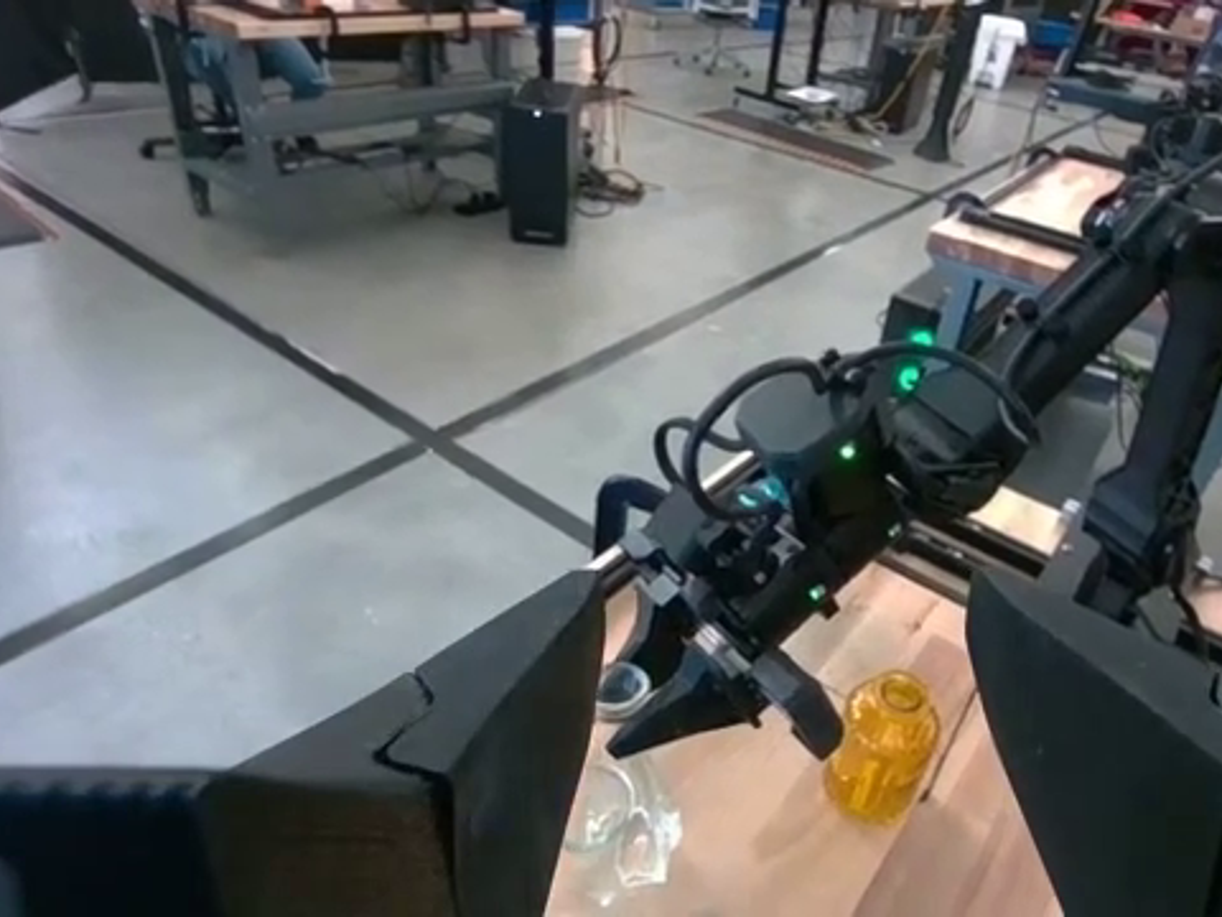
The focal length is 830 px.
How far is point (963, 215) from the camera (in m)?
1.84
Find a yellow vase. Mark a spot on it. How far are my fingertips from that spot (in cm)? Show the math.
Where the fingertips would meet: at (799, 609), depth ≈ 11.0 cm
Yellow vase: at (889, 717), depth ≈ 50.2 cm
Forward = object depth − fingertip depth = 50.2 − 11.0 = 39.2 cm
Right of the fingertips ≈ 9.1 cm
Down from the fingertips ≈ 13.4 cm
Distance = √(forward² + right² + down²) = √(39.2² + 9.1² + 13.4²) = 42.4 cm
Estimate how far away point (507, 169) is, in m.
3.56
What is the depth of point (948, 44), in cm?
553.4
